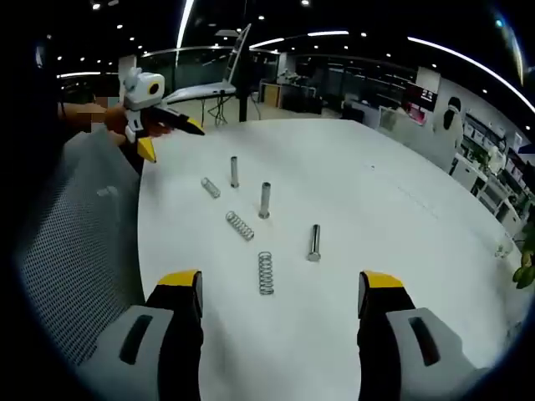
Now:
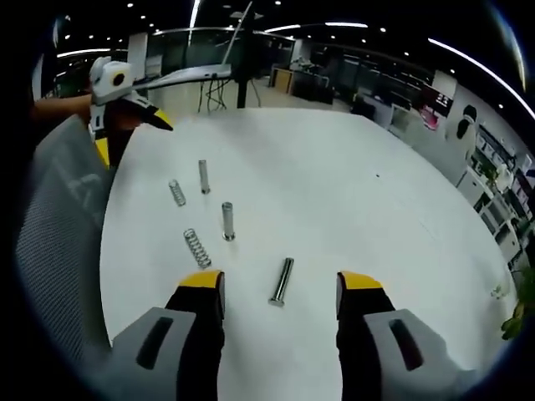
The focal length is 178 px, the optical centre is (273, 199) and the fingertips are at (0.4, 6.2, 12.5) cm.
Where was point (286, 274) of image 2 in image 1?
[315, 236]
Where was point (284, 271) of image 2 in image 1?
[314, 233]
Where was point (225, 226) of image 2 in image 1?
[261, 206]
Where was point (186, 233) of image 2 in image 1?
[228, 215]
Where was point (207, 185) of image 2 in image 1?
[237, 179]
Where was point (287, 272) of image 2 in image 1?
[316, 235]
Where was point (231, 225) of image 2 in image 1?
[267, 205]
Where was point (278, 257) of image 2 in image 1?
[307, 226]
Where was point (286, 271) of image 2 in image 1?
[315, 233]
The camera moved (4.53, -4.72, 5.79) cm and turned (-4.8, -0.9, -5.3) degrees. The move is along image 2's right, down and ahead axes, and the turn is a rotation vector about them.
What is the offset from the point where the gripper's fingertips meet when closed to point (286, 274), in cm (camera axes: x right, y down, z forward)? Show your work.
In image 1: (315, 236)
Lens distortion: too large to triangulate
Depth: about 18.5 cm
Right of the camera: about 1.4 cm
Down from the camera: about 8.4 cm
Offset = (right, down, depth) - fingertips = (1.4, 8.4, 18.5) - (0.4, 6.2, 12.5) = (1.0, 2.2, 6.0) cm
Would the fingertips close on that exact spot? no
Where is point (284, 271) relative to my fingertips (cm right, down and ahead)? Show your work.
In image 1: (314, 233)
Lens distortion: too large to triangulate
Depth: about 18.9 cm
Right of the camera: about 1.2 cm
Down from the camera: about 8.1 cm
Offset = (right, down, depth) - fingertips = (1.2, 8.1, 18.9) - (0.4, 6.2, 12.5) = (0.8, 1.9, 6.4) cm
Would the fingertips close on that exact spot? no
